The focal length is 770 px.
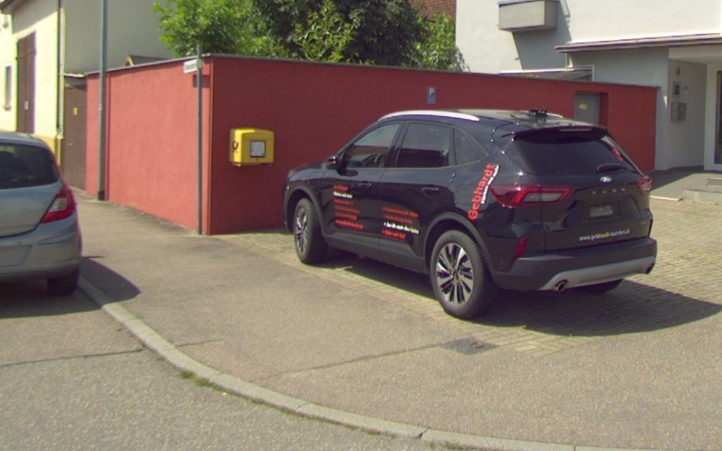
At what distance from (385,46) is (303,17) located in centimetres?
166

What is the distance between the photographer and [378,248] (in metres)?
7.34

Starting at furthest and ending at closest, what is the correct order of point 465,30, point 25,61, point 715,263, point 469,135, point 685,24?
point 25,61 → point 465,30 → point 685,24 → point 715,263 → point 469,135

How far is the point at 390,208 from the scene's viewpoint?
7101mm

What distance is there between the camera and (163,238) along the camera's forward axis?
1040 cm

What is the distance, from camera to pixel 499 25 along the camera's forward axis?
18.2 m

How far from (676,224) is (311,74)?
18.8ft

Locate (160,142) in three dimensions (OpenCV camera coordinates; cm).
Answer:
(-317, -128, 1251)

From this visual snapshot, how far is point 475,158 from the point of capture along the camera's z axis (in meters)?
6.32

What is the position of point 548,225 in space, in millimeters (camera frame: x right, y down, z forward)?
(1429, 4, 5800)

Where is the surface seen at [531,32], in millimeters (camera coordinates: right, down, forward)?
(4083, -4407, 17732)

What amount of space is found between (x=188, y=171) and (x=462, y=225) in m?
6.14

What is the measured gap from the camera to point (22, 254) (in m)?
6.78

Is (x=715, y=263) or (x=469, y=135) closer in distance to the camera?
(x=469, y=135)

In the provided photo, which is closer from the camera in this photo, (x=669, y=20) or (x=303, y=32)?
(x=303, y=32)

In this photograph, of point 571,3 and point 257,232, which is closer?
point 257,232

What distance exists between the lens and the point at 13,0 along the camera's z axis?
2376cm

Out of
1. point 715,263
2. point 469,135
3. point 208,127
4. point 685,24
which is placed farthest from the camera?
point 685,24

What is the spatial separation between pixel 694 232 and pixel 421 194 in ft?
17.6

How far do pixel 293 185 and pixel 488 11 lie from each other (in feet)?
38.8

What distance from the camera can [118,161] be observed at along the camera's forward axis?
48.4ft

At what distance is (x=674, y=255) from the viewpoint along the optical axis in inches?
344

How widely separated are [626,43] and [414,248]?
10382mm
